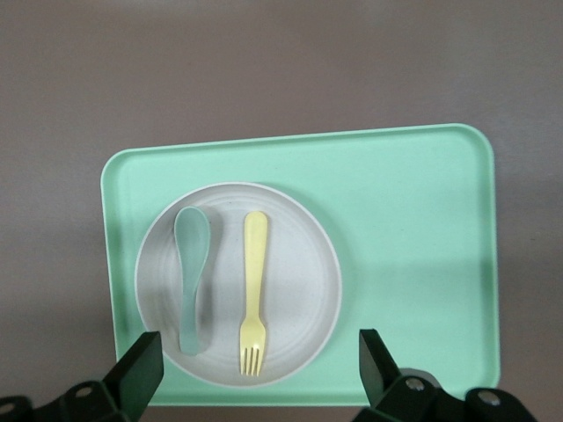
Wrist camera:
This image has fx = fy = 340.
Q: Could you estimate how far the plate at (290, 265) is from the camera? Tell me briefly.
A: Somewhere near 13.1 inches.
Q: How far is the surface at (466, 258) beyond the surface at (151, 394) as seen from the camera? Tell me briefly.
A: The surface at (466, 258) sits 7.2 inches further back.
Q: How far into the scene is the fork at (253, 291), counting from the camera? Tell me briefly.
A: It's about 13.1 inches away.
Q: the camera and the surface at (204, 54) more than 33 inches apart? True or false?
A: False
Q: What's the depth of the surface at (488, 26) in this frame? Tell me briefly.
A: Estimated at 12.2 inches.
